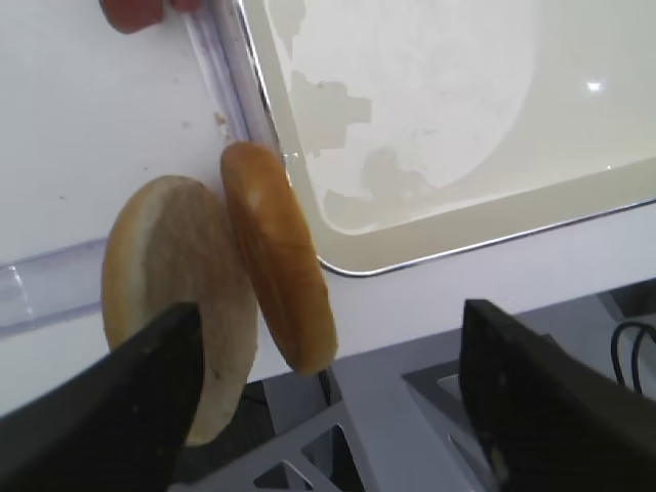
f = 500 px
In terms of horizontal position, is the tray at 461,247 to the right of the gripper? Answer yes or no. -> yes
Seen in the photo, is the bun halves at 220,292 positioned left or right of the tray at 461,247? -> left
